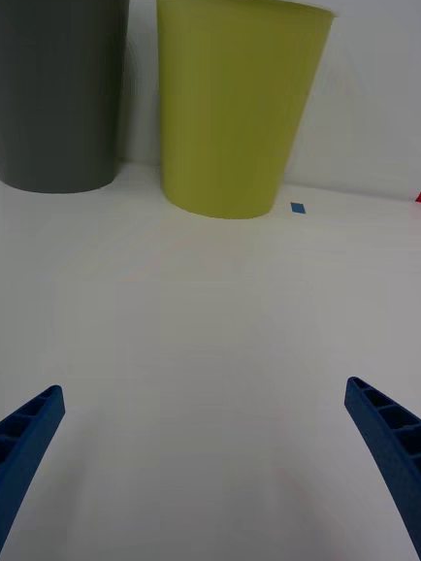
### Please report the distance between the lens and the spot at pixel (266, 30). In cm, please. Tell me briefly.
The spot at pixel (266, 30) sits about 35.8 centimetres away.

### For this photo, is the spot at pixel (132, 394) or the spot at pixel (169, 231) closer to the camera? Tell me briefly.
The nearer one is the spot at pixel (132, 394).

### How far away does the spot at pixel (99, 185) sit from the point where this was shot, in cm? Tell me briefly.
The camera is 51.5 centimetres from the spot at pixel (99, 185).

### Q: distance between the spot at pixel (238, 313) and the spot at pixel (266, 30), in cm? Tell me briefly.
Roughly 26.8 centimetres in a straight line.

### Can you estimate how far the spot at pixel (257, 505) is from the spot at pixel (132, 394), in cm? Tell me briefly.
Roughly 9.6 centimetres.

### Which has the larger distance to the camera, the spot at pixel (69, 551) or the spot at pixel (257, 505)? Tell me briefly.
Probably the spot at pixel (257, 505).

